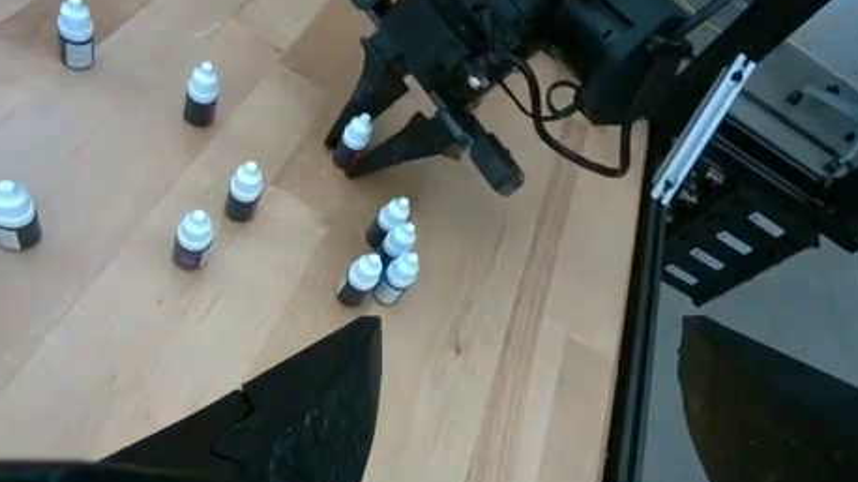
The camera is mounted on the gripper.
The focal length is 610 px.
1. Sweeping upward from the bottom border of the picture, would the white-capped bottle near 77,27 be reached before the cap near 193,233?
no
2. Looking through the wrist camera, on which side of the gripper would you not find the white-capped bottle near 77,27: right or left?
right
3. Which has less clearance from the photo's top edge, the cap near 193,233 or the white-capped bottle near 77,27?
the white-capped bottle
